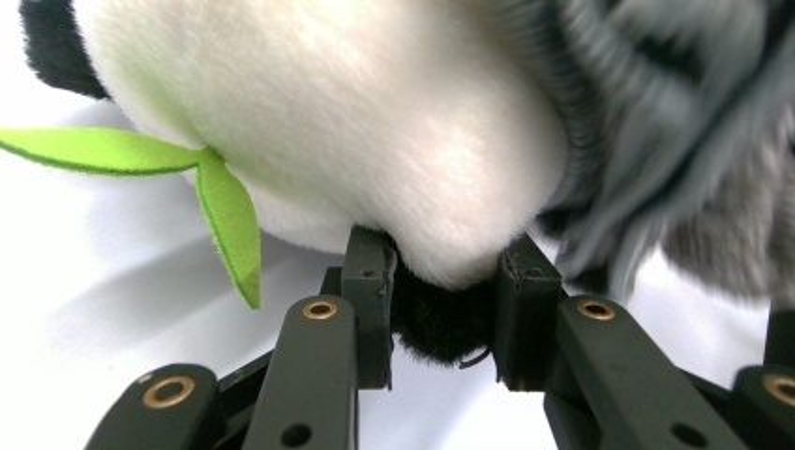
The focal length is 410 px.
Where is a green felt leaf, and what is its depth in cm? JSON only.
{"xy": [227, 205], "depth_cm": 9.3}
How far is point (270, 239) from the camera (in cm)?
14.7
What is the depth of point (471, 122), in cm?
8.6
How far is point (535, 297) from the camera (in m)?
0.074
